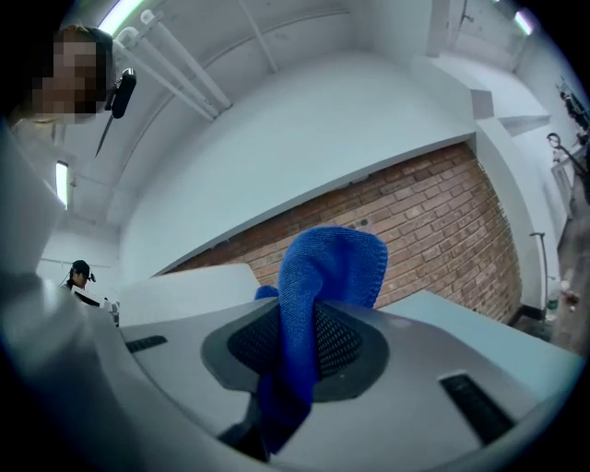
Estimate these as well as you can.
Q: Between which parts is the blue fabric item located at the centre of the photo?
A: Between the dark, textured gripper fingers
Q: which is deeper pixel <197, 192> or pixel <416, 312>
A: pixel <197, 192>
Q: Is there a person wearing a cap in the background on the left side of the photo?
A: Yes, a person wearing a dark cap is visible in the background on the left.
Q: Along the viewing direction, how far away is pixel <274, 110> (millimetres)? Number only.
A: 880
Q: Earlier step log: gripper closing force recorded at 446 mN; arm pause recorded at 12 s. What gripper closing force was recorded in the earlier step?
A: 446 mN
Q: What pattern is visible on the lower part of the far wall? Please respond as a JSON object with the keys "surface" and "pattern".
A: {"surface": "lower part of the far wall", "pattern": "brick"}
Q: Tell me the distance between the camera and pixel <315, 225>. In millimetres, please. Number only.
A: 773
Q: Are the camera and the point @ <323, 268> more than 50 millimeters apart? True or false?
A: true
